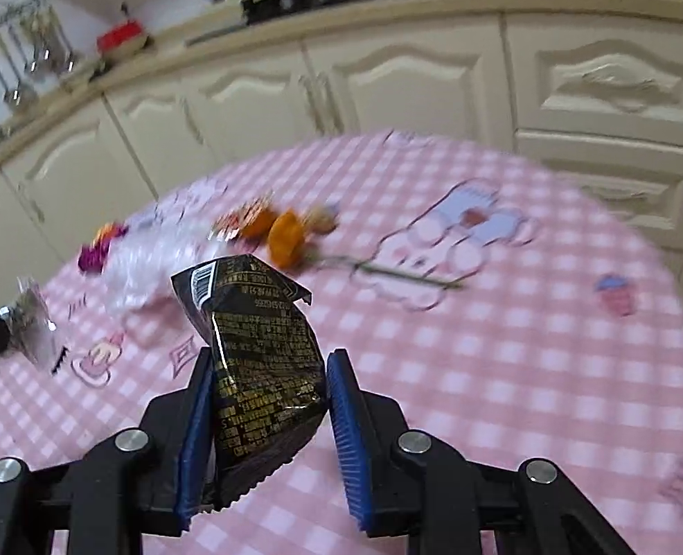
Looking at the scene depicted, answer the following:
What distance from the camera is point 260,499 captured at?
0.183 m

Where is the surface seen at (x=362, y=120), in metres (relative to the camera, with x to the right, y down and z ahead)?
(0.050, -0.321, 0.846)

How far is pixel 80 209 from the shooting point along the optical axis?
1168 mm

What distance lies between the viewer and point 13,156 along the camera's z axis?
93.6 cm

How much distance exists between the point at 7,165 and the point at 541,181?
1293 millimetres

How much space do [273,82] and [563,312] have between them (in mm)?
834

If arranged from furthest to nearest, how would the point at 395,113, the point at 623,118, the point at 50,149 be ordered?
1. the point at 50,149
2. the point at 395,113
3. the point at 623,118

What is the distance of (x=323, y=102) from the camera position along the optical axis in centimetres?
85.6

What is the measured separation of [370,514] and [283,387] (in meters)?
0.051

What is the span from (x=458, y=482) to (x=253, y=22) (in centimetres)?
103.6

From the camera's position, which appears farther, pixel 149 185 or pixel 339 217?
pixel 149 185

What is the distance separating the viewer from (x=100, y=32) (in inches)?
60.68

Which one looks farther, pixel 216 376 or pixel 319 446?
pixel 319 446

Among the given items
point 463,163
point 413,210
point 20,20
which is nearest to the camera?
point 413,210

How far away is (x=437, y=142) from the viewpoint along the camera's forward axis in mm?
386

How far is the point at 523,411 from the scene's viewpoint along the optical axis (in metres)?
0.185

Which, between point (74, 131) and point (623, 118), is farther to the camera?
point (74, 131)

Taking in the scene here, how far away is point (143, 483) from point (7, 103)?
1.915m

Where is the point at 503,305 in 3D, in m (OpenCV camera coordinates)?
(0.094, 0.017, 0.234)

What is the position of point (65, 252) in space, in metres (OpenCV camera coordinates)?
(-0.862, -0.071, 1.144)

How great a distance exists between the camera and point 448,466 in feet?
0.235

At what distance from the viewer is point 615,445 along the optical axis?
156mm
